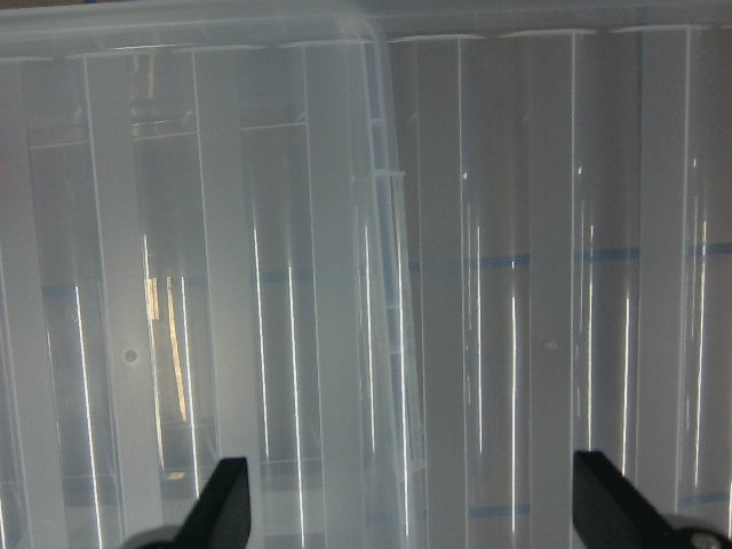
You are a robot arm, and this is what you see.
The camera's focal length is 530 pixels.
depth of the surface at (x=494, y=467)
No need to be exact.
The camera is 51 cm from the surface at (x=494, y=467).
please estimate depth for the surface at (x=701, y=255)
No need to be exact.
Maybe 48 cm.
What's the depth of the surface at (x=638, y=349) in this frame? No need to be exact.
It's roughly 49 cm from the lens.
